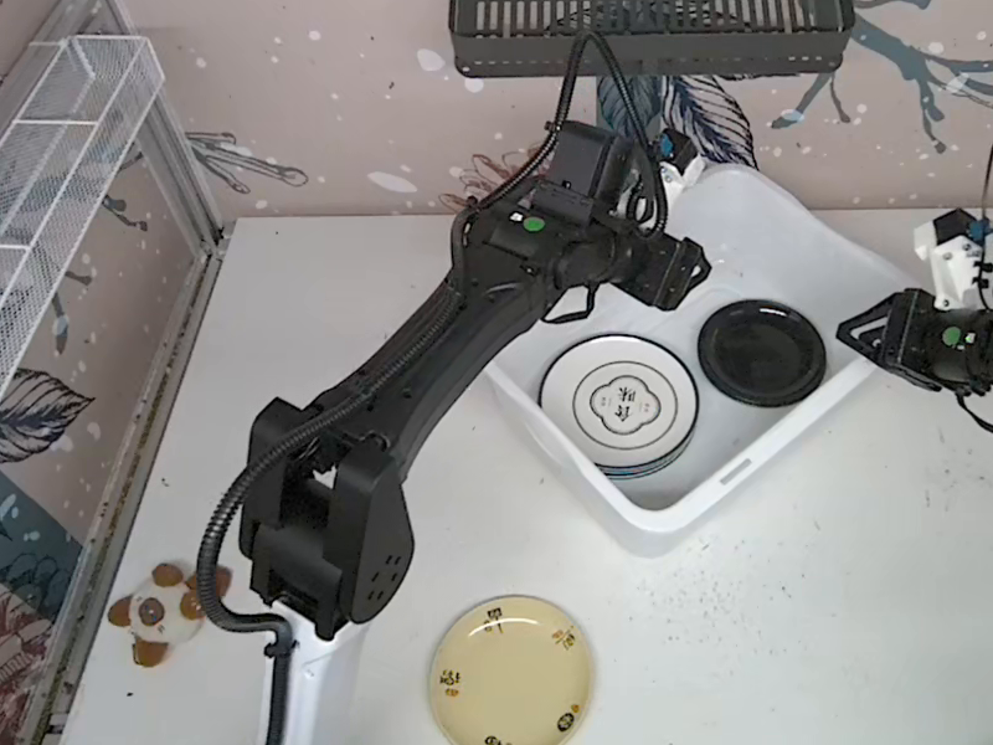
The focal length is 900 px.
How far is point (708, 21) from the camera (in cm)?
107.0
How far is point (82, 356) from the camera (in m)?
1.003
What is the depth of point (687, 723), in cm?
82.5
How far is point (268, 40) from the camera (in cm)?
107.1
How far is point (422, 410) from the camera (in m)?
0.566
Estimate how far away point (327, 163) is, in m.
1.211
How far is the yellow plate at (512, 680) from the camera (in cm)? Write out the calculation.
Endpoints: (436, 718), (588, 642)
Physical size: about 15.6 cm
Apparent size = sqrt((588 - 436)^2 + (718 - 642)^2) = 170 px
Depth = focal length * physical size / apparent size = 900 * 15.6 / 170 = 82.6 cm
